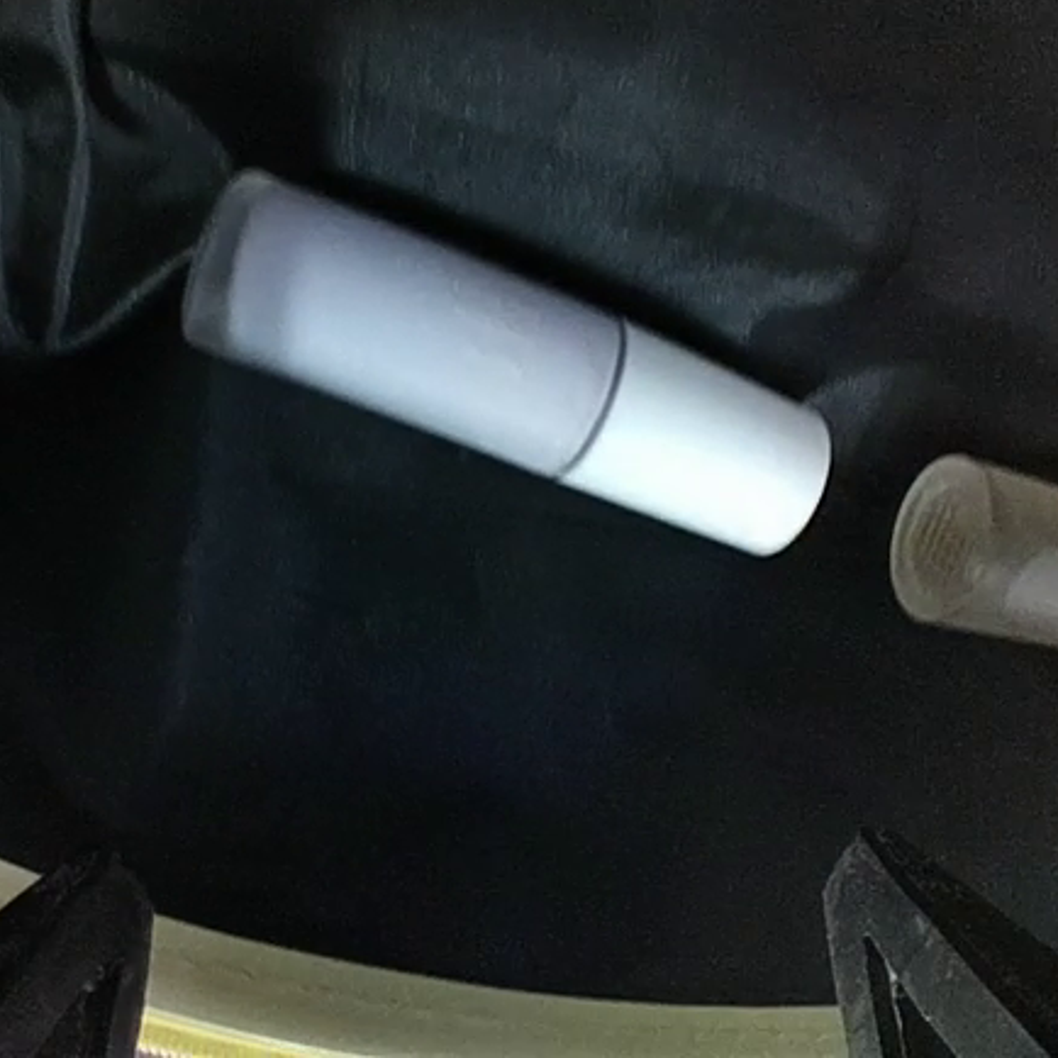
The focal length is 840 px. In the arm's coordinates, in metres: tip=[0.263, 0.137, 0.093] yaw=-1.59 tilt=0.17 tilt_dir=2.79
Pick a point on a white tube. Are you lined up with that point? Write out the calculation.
White tube: at (313, 291)
Where the gripper would land: (513, 493)
Error right in the picture ~ -0.032 m
Error up in the picture ~ 0.045 m
Picture right, in the arm's axes = (cos(yaw), sin(yaw)) = (cos(-1.59), sin(-1.59)) = (-0.019, -1.000)
Picture up, in the arm's axes = (-sin(yaw), cos(yaw)) = (1.000, -0.019)
Move = error right * picture right + error up * picture up = -0.032 * (-0.019, -1.000) + 0.045 * (1.000, -0.019) = (0.046, 0.031) m
Goal = tip + move = (0.263, 0.137) + (0.046, 0.031) = (0.309, 0.168) m
Length of the move = sqrt(0.046**2 + 0.031**2) = 0.055 m
Lined up (within 0.02 m)? 0.055 >= 0.02, so no
